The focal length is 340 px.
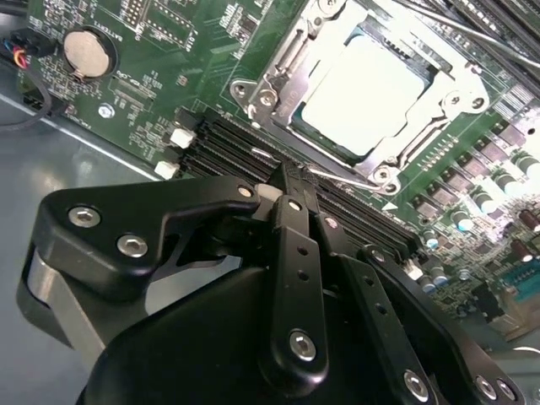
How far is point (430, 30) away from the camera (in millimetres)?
135

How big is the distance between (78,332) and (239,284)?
0.034 metres

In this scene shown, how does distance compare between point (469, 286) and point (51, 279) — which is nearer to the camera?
point (51, 279)

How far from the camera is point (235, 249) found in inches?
4.34

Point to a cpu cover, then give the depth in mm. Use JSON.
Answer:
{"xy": [283, 72], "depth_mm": 146}

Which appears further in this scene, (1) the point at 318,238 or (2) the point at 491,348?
(2) the point at 491,348

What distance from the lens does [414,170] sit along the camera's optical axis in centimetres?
17.3

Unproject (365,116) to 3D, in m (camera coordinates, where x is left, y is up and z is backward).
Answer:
(-0.044, 0.039, -0.151)

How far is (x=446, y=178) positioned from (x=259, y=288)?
0.131 m

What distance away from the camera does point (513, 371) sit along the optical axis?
0.174 m

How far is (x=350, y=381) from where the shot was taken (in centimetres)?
6.8

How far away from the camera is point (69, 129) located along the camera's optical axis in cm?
17.0

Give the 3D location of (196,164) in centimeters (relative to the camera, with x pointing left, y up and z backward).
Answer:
(3.8, 1.9, -17.6)

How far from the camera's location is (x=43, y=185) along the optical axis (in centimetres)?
18.3

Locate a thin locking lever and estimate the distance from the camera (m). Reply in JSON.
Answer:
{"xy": [341, 177], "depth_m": 0.178}

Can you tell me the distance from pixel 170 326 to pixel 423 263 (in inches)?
6.33

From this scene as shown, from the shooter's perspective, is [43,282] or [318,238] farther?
[318,238]

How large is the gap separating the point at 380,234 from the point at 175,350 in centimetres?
15.9

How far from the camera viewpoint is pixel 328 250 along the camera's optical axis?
0.350ft
